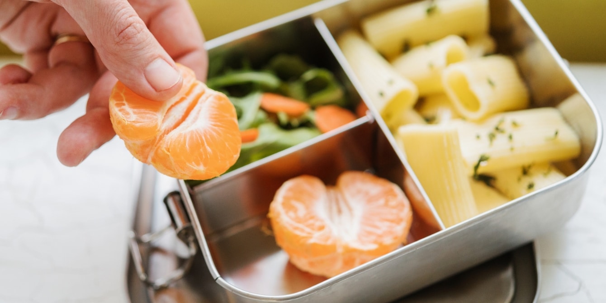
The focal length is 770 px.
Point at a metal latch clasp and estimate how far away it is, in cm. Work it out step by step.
Position in the image: (152, 236)
Endpoints: (148, 286), (180, 195)
Size in pixels = √((180 - 148)² + (286 - 195)²) = 96 px
Real size ≈ 3.8 cm
Depth = focal length × real size / size in pixels = 770 × 3.8 / 96 = 30.5 cm
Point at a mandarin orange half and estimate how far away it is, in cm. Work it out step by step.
Position in the image: (338, 220)
Endpoints: (271, 228), (411, 215)
Size in pixels = √((411 - 271)² + (228 - 215)²) = 141 px
Real size ≈ 5.3 cm
Depth = focal length × real size / size in pixels = 770 × 5.3 / 141 = 28.9 cm
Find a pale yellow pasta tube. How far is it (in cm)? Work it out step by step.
Position in the image: (518, 140)
Endpoints: (461, 144), (575, 134)
Size in pixels = √((575 - 461)² + (144 - 134)²) = 114 px
Real size ≈ 4.6 cm
Depth = focal length × real size / size in pixels = 770 × 4.6 / 114 = 31.1 cm
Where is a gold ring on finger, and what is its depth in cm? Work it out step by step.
Position in the image: (69, 39)
Endpoints: (54, 39), (87, 38)
Size in pixels = √((87 - 54)² + (39 - 38)²) = 33 px
Real size ≈ 1.3 cm
Depth = focal length × real size / size in pixels = 770 × 1.3 / 33 = 30.3 cm
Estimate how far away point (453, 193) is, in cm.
29.4
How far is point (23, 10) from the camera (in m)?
0.301
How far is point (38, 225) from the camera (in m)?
0.330
